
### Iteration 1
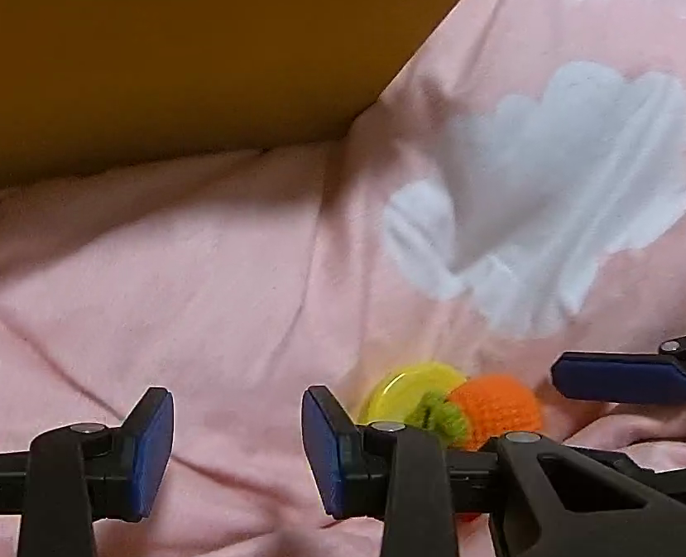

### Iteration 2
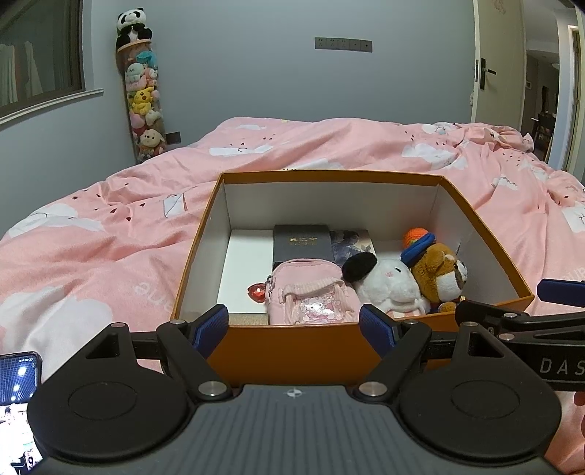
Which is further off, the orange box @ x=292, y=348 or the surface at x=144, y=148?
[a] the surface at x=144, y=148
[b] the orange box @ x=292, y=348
a

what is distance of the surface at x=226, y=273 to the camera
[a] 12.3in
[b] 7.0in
a

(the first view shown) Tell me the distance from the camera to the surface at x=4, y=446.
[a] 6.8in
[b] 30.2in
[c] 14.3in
a

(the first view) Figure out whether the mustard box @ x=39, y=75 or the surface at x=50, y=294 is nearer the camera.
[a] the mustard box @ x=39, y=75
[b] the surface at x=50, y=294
a

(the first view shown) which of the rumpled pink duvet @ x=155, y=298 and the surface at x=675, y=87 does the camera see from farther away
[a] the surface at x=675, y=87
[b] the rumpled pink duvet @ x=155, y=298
a

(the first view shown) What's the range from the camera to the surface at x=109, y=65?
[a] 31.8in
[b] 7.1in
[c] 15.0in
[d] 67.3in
b

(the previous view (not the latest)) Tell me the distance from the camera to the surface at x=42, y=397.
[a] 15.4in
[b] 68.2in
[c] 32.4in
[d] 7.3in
d

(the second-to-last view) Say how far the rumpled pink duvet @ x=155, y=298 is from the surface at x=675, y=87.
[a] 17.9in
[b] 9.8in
b

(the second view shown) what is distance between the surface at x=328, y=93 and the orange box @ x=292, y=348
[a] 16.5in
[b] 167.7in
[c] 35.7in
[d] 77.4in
d

